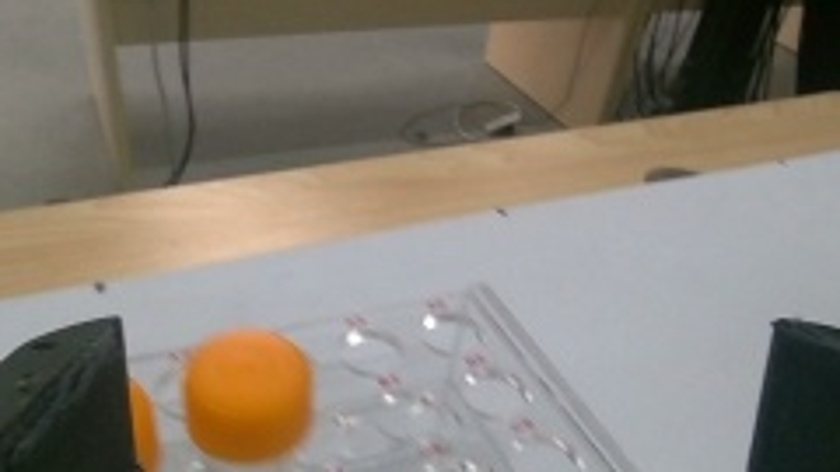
Planning a pinch grasp on the orange cap @ <246, 382>: how wide is it? -> 1.9cm
i need the depth for the orange cap @ <246, 382> -> 11.9cm
